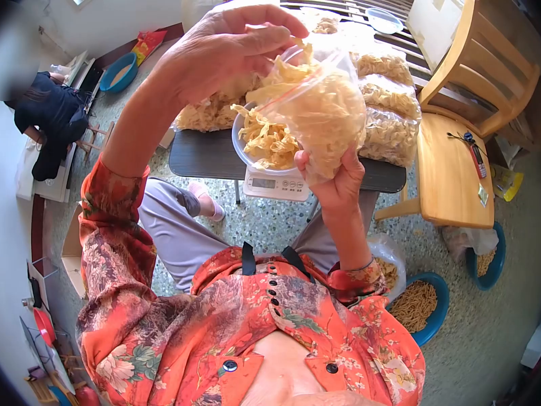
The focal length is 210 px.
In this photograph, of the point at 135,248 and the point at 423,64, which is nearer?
the point at 135,248

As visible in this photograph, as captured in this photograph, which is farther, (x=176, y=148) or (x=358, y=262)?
(x=176, y=148)

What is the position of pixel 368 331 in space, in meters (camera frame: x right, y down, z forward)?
(0.137, 0.182, 0.227)

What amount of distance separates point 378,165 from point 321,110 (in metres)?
0.35

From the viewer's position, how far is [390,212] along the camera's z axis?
76.3 cm

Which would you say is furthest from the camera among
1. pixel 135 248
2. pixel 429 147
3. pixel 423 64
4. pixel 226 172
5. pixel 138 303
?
pixel 423 64

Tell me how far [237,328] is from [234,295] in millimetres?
98

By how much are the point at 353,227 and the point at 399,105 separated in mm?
275

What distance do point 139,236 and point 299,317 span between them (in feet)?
0.81

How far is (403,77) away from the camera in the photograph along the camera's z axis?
0.33 meters

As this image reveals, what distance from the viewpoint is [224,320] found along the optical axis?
226 millimetres

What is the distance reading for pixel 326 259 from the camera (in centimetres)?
46.7

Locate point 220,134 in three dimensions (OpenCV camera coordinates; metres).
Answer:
(-0.123, -0.166, 0.476)

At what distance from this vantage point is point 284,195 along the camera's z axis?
42.9cm

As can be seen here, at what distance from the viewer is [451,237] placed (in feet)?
2.57

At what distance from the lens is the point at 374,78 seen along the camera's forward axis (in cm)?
33.2

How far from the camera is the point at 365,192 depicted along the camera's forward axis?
17.79 inches

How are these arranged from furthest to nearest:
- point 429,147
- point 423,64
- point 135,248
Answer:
point 423,64
point 429,147
point 135,248

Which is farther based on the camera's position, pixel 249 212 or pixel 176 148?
pixel 249 212

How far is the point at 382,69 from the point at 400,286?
70.3 cm

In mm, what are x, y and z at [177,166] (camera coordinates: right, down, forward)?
(-231, -90, 471)

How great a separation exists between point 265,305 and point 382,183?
376 mm

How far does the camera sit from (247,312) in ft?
0.80
